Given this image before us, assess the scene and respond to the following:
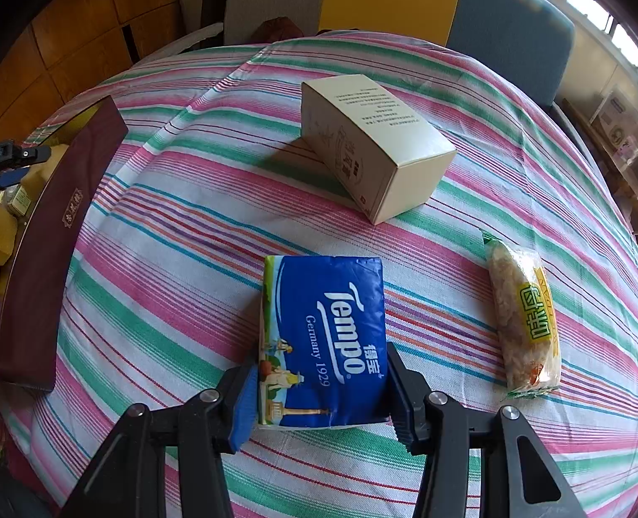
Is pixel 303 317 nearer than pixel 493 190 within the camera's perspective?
Yes

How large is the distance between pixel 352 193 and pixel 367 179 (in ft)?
0.067

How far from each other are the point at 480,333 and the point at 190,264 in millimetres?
167

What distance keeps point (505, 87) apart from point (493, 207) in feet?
0.618

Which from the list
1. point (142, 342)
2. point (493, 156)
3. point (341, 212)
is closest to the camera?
point (142, 342)

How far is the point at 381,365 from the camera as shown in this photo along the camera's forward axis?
88 mm

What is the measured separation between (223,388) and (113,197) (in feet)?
0.603

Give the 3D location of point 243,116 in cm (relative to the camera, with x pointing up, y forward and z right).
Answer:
(12.5, 19.3, -6.6)

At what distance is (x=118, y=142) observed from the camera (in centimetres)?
18.4

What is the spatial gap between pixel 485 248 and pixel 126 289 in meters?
0.224

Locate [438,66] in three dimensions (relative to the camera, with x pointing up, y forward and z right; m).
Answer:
(0.218, 0.204, 0.132)

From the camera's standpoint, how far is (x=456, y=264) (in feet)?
0.450

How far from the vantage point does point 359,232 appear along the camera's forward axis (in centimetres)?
14.5

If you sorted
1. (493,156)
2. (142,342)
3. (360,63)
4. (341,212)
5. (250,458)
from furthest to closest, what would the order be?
(360,63)
(493,156)
(341,212)
(142,342)
(250,458)

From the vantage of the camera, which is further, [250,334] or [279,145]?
[279,145]

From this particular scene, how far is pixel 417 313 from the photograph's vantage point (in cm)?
12.4

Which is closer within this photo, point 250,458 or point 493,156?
point 250,458

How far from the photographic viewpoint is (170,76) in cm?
25.5

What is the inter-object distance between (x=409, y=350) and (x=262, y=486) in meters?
0.099

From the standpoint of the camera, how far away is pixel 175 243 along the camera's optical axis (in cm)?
13.7

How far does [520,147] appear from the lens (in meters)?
0.194

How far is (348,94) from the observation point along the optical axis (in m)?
0.134

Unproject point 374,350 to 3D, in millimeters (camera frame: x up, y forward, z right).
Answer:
(-34, 89, 20)
